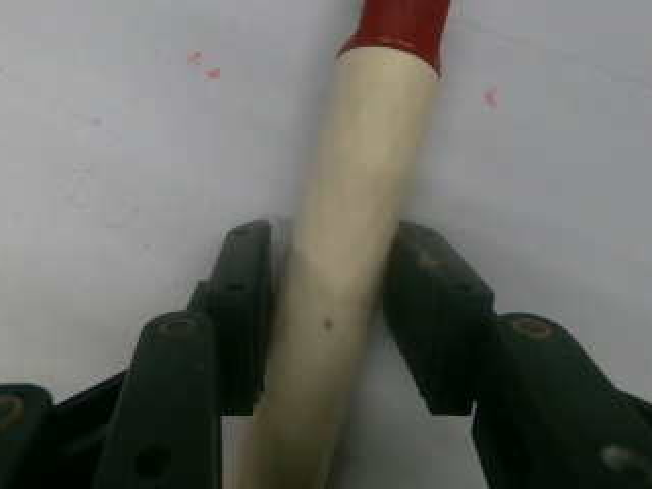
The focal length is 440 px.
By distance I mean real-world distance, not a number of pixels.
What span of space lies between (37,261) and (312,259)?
71mm

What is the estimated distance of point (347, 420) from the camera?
0.111m

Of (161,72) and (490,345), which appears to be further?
(161,72)

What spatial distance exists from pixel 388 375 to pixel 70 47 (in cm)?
11.6

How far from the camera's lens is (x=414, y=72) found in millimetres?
83

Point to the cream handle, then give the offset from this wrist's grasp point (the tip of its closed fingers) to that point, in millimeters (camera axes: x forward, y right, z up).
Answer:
(351, 235), offset (-29, 4, 8)

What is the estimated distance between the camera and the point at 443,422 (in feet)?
0.369

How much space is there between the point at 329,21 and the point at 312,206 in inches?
2.31

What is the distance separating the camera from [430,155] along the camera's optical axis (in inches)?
4.56

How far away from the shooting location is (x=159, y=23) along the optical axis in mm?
111

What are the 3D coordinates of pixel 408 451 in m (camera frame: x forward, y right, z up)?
(0.111, 0.020, -0.051)

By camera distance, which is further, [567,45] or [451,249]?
[567,45]

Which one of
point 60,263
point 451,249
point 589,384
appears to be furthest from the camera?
point 60,263

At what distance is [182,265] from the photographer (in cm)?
10.8

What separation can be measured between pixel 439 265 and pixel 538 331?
1.8 cm

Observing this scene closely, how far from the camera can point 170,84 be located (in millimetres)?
110

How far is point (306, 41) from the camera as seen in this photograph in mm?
114

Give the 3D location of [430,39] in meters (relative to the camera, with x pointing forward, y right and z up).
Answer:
(0.085, 0.020, 0.039)
